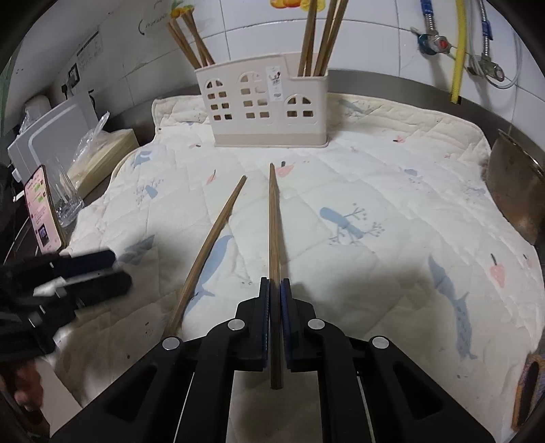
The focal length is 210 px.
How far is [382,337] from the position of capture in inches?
2.68

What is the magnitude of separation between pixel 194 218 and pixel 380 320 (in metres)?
0.193

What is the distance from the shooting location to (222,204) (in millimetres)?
217

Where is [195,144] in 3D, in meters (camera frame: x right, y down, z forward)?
(-0.146, -0.165, 0.354)

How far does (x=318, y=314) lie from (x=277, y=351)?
0.037 m

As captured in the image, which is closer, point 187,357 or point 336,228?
point 187,357

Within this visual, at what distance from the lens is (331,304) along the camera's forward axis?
0.129 metres

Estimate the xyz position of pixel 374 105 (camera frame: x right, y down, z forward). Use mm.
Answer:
(183, -224, 292)

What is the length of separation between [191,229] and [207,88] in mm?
225

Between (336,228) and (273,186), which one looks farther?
(273,186)

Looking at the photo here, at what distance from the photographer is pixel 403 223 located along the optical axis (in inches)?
6.61

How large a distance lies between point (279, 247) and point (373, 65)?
375 millimetres

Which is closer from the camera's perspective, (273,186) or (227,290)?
(227,290)

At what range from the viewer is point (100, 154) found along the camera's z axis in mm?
357

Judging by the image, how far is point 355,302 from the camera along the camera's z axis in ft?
0.417

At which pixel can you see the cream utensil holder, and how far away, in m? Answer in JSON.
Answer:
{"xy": [266, 111], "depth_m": 0.262}

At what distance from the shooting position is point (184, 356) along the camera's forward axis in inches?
2.44

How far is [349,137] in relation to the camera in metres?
0.302

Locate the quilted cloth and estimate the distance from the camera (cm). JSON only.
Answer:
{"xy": [391, 190], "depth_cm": 20.2}
